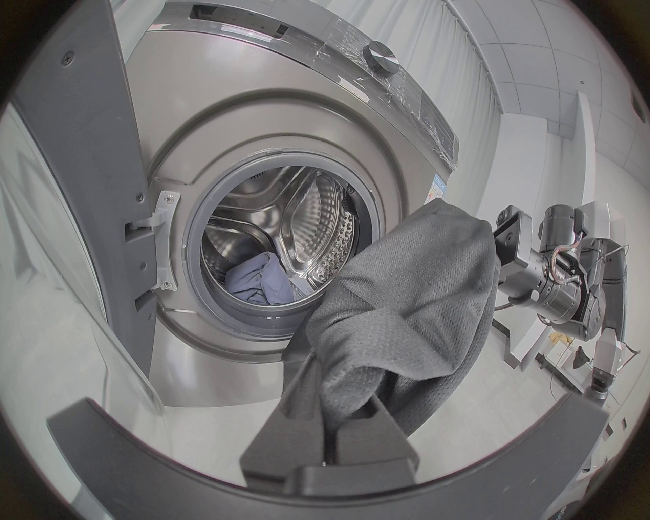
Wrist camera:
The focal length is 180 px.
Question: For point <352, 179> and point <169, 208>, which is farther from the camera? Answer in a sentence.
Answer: It would be point <352, 179>.

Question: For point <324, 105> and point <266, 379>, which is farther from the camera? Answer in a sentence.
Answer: It would be point <266, 379>.

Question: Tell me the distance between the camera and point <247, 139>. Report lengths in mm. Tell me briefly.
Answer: Maybe 166 millimetres.

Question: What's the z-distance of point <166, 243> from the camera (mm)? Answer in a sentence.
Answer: Its depth is about 167 millimetres.

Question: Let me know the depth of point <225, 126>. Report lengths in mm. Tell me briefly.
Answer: About 147 millimetres from the camera.

